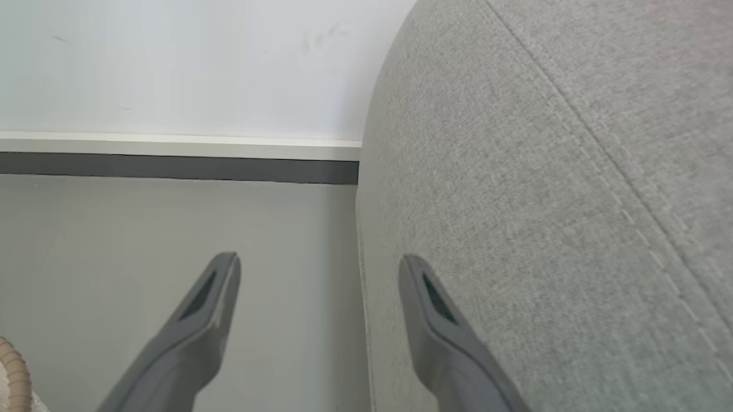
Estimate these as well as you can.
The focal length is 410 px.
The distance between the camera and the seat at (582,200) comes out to 0.118 m.
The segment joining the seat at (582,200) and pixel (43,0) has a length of 0.520 m.
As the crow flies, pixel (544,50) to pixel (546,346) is 0.115 m.
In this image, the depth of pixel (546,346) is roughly 0.104 m.
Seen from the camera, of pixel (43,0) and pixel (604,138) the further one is pixel (43,0).
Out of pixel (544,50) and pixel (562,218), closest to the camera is pixel (562,218).
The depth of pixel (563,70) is 0.153 m.
